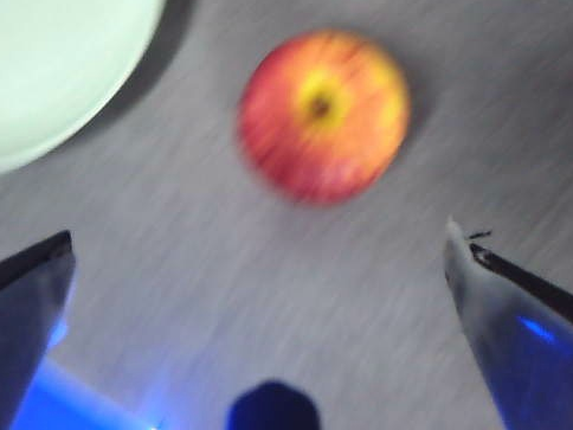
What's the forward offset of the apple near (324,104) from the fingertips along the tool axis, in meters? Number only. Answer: 0.089
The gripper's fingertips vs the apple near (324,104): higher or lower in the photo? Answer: lower
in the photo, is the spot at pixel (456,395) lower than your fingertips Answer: yes
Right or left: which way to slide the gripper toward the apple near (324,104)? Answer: right
